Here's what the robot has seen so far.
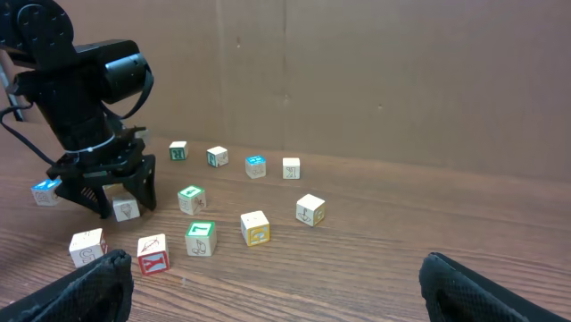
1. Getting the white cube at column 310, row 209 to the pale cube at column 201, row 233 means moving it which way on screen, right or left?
left
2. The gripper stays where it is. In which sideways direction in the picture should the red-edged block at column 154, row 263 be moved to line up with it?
right
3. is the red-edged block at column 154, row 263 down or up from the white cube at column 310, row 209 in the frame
down
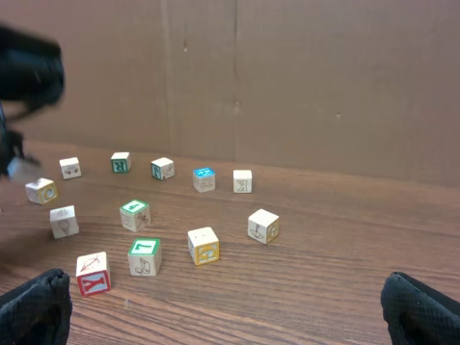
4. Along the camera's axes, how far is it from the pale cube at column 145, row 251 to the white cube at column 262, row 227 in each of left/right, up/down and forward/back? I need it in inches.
5.3 inches right, 0.7 inches up and 2.0 inches forward
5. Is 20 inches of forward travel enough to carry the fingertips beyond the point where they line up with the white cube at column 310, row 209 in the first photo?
yep
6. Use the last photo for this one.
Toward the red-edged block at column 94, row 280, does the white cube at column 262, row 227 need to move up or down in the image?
down
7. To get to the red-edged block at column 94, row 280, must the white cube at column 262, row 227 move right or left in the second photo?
left
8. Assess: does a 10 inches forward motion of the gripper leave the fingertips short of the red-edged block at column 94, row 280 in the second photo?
nope
